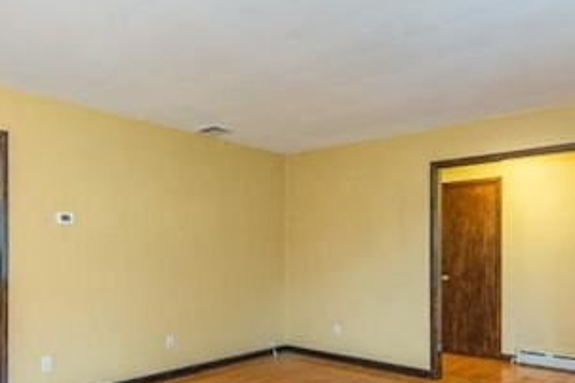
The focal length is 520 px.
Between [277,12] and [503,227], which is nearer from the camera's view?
[277,12]

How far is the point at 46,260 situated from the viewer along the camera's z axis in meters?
3.95

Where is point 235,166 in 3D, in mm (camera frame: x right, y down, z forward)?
(-605, -248, 5804)

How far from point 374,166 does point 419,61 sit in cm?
232

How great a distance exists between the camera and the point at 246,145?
5920 millimetres

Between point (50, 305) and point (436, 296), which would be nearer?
point (50, 305)

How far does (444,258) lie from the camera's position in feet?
21.5

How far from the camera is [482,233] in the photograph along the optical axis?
6296 mm

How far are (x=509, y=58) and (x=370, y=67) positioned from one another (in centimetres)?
83

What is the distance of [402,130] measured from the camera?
537cm

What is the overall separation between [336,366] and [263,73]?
3357mm

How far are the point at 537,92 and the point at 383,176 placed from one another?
1.78 metres

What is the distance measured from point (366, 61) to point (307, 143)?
2.50m

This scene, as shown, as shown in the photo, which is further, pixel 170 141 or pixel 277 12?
pixel 170 141

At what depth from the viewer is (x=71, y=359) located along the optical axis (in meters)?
4.01

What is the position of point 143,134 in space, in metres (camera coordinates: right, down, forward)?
(-1.36, -0.51, 4.82)

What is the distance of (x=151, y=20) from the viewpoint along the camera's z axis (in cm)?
276

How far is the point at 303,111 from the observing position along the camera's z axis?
4.58 m

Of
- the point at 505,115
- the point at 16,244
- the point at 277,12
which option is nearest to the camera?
the point at 277,12

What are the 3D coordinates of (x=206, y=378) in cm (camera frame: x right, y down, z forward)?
(-81, 186, 488)

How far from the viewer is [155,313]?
4764mm

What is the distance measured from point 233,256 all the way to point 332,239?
116 centimetres

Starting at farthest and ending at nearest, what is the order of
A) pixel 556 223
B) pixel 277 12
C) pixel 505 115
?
pixel 556 223 > pixel 505 115 > pixel 277 12
